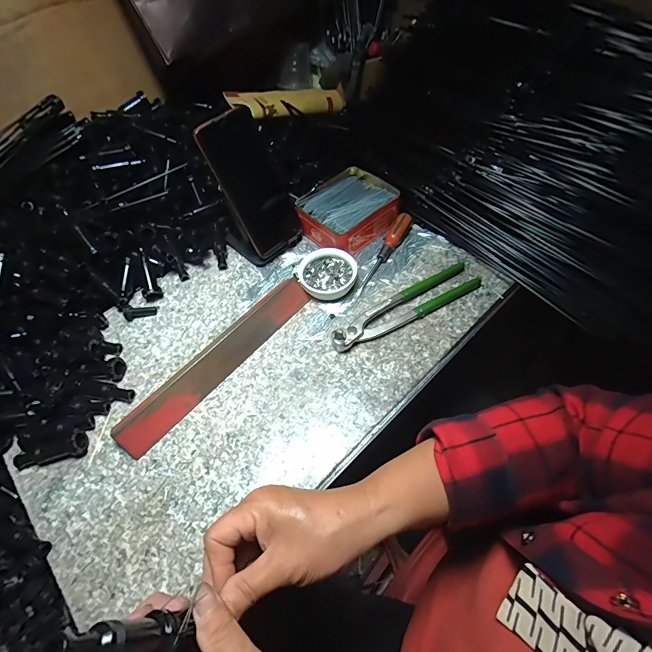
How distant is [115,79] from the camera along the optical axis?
570mm

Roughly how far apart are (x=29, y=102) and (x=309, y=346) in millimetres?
513

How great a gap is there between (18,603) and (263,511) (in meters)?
0.255

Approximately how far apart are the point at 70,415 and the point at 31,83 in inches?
17.87

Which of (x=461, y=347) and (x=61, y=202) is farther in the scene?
(x=61, y=202)

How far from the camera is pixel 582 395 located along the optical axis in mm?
318

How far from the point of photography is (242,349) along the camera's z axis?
43.6 cm

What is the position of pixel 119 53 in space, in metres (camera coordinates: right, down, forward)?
(-0.306, -0.404, 0.557)

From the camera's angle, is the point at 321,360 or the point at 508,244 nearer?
the point at 321,360

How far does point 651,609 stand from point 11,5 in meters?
0.810

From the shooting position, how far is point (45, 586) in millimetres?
326

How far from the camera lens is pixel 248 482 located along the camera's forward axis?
0.360 metres

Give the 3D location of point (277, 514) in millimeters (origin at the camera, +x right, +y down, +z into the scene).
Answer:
(-32, 126, 252)

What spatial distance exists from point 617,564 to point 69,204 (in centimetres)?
64.3

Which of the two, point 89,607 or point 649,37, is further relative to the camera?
point 649,37

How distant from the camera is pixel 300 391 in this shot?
16.17 inches

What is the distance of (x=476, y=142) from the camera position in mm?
521

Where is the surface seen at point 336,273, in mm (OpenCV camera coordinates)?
(13, -68, 489)

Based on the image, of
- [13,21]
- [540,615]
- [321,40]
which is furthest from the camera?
[321,40]

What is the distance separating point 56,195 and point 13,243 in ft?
0.262

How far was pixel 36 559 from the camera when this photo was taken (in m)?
0.332

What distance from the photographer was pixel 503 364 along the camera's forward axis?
30.24 inches

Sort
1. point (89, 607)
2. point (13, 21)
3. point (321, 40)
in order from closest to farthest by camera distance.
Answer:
point (89, 607), point (13, 21), point (321, 40)
